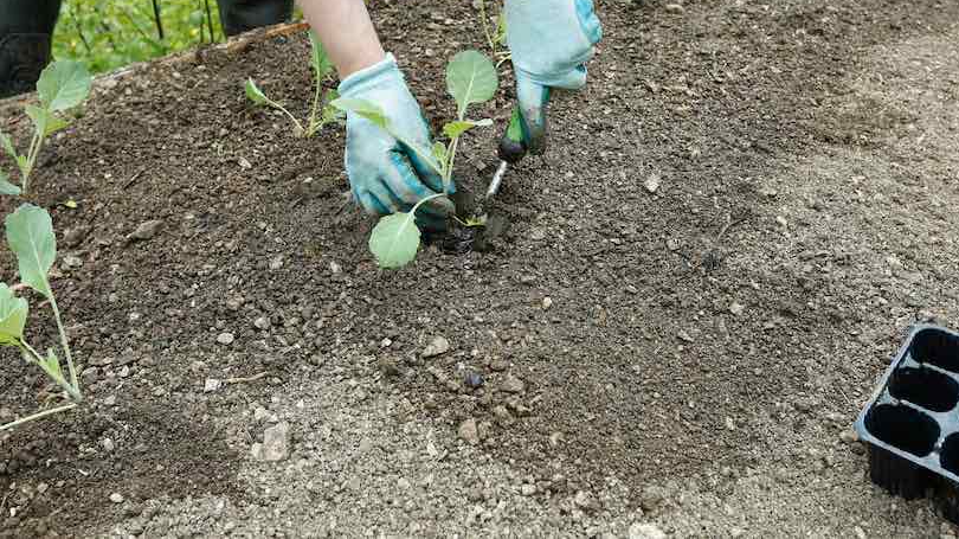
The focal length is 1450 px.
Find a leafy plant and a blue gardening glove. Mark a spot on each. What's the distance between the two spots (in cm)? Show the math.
Leafy plant: at (441, 156), depth: about 139.6 cm
Blue gardening glove: at (546, 30), depth: about 140.3 cm
Offset across the image: about 16.0 cm
Depth offset = 140.3 - 139.6 = 0.7 cm
Straight-line distance = sqrt(offset across the image^2 + depth offset^2) = sqrt(16.0^2 + 0.7^2) = 16.0 cm
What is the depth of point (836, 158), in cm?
160.9
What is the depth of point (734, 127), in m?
1.642
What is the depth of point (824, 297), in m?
1.426
